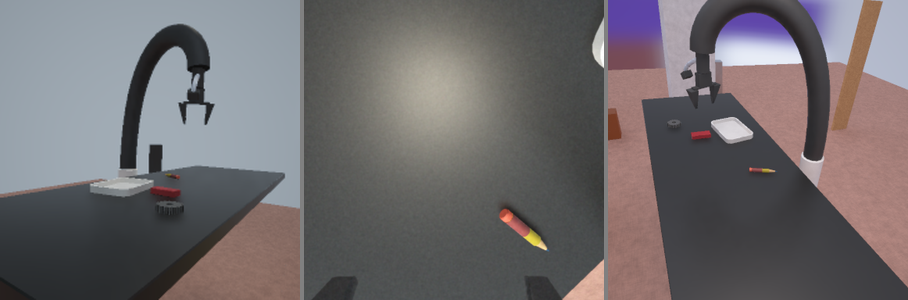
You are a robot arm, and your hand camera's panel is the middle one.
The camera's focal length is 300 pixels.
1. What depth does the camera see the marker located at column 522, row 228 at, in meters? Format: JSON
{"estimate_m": 0.379}
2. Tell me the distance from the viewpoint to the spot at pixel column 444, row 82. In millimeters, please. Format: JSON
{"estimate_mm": 289}
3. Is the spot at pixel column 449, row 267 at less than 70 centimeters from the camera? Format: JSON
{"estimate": true}
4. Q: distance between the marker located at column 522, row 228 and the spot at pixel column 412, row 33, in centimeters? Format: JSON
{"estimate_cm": 26.3}
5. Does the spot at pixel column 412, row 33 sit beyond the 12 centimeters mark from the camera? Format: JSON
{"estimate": true}
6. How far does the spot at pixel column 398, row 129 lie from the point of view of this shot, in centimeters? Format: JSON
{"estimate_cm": 31.9}
